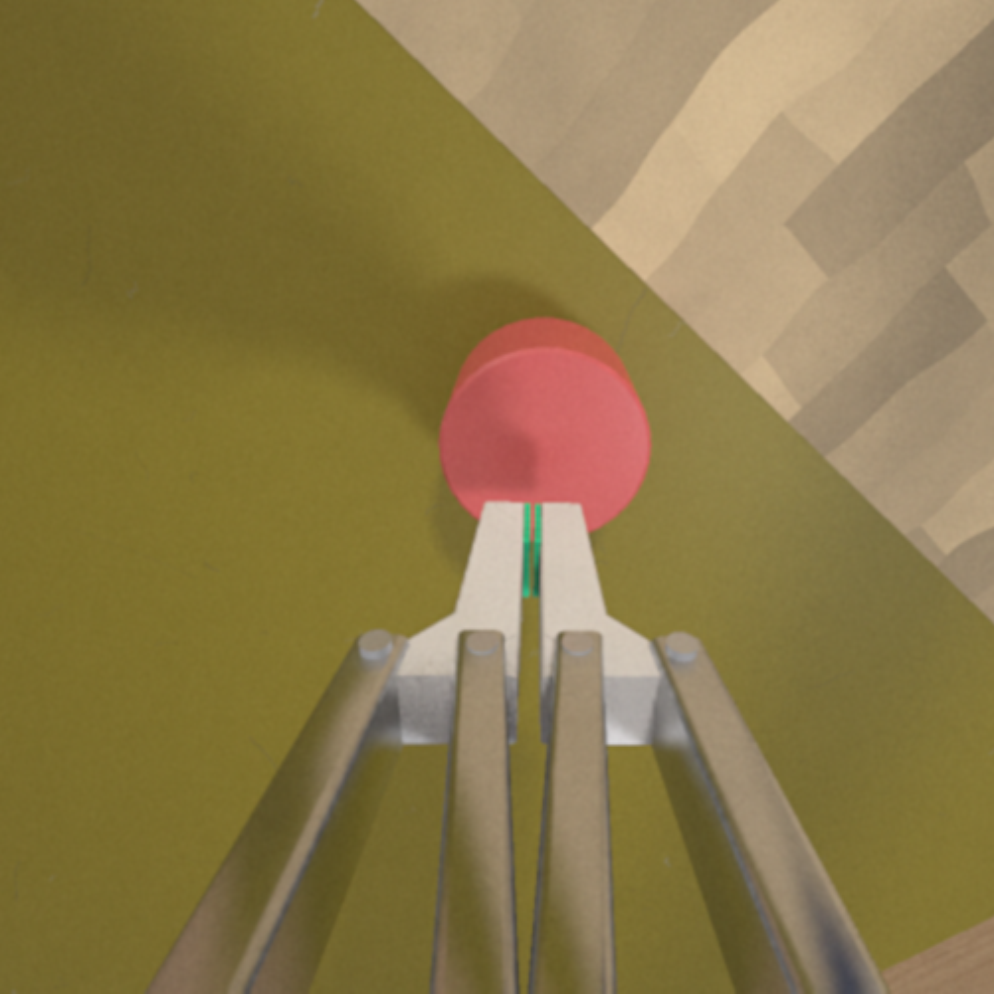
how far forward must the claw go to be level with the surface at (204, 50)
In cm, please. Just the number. 5
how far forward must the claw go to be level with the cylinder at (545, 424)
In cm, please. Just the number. 2
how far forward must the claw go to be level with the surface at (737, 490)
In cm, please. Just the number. 5
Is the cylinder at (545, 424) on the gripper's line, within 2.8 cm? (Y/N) Y
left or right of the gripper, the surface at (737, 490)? right
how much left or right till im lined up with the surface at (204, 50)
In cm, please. left by 7
